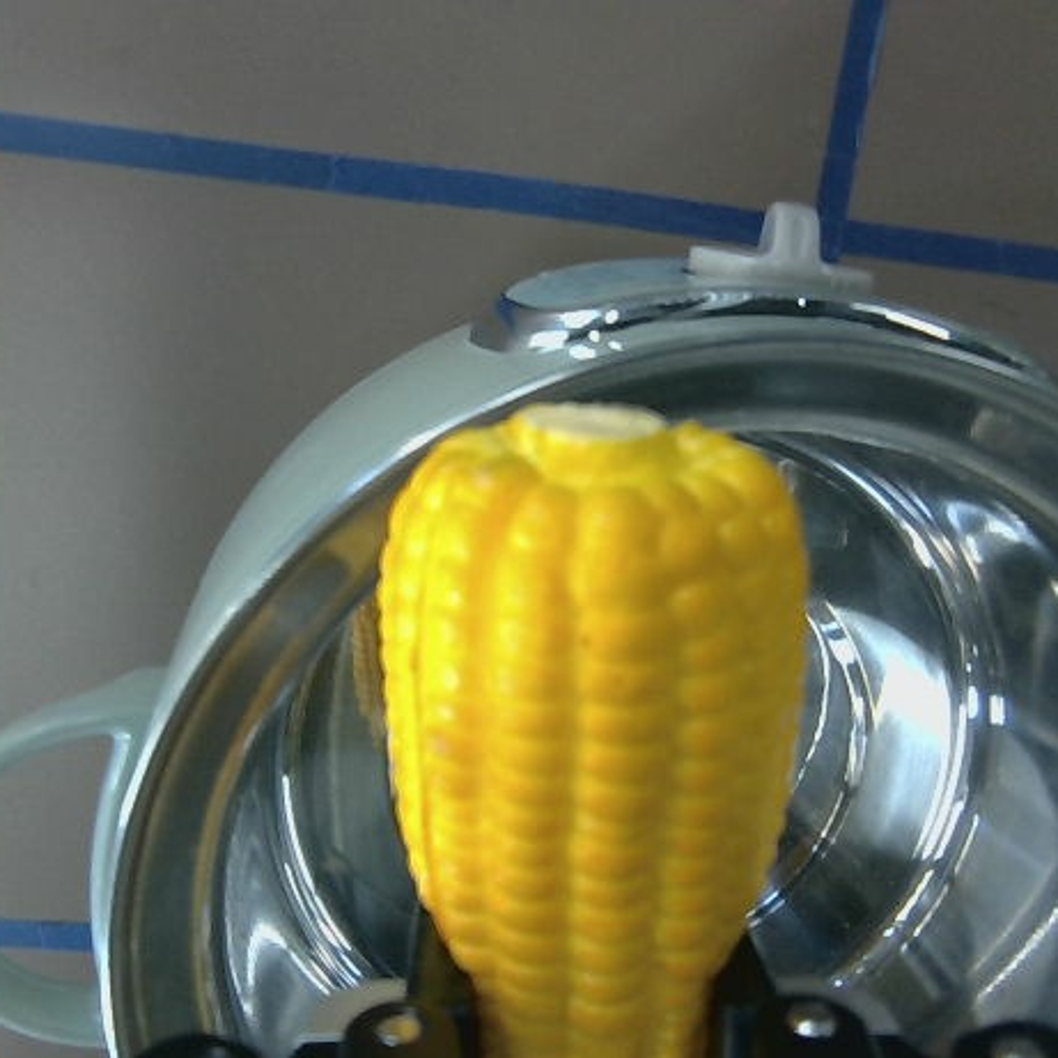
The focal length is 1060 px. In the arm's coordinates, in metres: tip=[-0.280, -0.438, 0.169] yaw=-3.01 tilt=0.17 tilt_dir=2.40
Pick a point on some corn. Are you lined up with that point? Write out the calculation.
Corn: at (597, 563)
Going straight down, the gripper lands at: (570, 935)
Gap right in the image ≈ -0.005 m, after correcting for the viewing angle (in raw pixels, the point is right of the landing spot)
Gap up in the image ≈ 0.068 m
Image right, in the arm's axes = (cos(yaw), sin(yaw)) = (cos(-3.01), sin(-3.01)) = (-0.991, -0.131)
Image up, in the arm's axes = (-sin(yaw), cos(yaw)) = (0.131, -0.991)
Move = gap right · image right + gap up · image up = -0.005 · (-0.991, -0.131) + 0.068 · (0.131, -0.991) = (0.014, -0.067) m
Goal = tip + move = (-0.280, -0.438) + (0.014, -0.067) = (-0.266, -0.505) m
Distance to move = √(0.014² + (-0.067)²) = 0.068 m
Lined up (within 0.02 m)? 0.068 ≥ 0.02, so no
